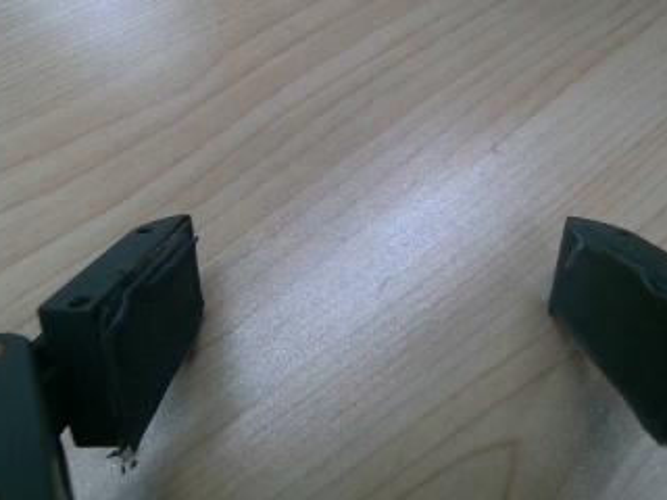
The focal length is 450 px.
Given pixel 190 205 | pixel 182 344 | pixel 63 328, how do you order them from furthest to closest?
pixel 190 205 → pixel 182 344 → pixel 63 328

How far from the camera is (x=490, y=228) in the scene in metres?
0.111

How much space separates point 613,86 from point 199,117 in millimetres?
121

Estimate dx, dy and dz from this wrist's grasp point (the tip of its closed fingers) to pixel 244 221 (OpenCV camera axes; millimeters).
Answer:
(-30, -2, 5)

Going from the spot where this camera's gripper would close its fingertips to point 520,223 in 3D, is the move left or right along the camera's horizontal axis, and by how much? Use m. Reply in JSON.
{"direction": "right", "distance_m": 0.038}

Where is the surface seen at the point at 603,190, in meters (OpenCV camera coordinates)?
(0.071, -0.016, 0.115)

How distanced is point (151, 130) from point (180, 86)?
0.017m

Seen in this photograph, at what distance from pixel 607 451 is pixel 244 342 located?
79 millimetres

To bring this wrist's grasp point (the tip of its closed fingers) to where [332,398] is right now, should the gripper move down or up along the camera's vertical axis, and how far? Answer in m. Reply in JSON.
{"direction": "down", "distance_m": 0.036}

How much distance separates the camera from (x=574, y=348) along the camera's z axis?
9.8cm

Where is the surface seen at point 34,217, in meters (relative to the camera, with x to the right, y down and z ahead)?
(-0.074, -0.008, 0.114)

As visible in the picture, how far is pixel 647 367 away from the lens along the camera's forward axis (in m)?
0.063

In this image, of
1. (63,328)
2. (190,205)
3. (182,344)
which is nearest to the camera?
(63,328)

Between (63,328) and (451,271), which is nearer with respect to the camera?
(63,328)

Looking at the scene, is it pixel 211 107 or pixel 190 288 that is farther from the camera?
pixel 211 107

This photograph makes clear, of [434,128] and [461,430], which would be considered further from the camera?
[434,128]

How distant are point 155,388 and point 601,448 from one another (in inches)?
3.43

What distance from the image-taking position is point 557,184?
4.57 inches

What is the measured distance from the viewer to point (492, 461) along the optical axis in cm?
8.9

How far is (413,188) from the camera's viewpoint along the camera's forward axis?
0.116 metres

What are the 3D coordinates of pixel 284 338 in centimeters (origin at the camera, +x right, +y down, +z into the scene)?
(-1.1, 2.0, 10.0)

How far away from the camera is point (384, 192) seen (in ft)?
0.379

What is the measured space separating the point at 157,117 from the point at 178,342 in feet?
0.233

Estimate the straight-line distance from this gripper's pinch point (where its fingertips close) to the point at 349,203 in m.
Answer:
0.011

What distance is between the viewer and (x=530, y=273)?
0.348 ft

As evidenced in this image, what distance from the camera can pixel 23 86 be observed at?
13.2cm

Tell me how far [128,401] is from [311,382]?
0.127 ft
